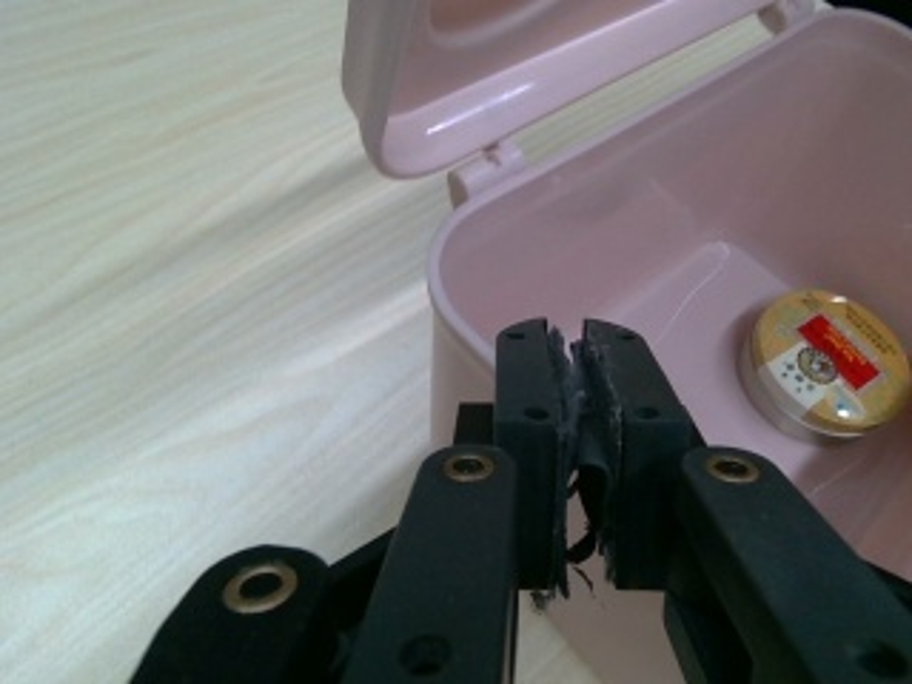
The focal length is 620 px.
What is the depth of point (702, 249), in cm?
32.0
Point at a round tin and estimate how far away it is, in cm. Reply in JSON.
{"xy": [825, 374], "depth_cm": 26.4}
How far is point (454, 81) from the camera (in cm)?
15.7
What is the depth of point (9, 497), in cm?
21.8
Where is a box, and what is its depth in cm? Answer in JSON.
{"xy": [847, 169], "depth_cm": 26.4}
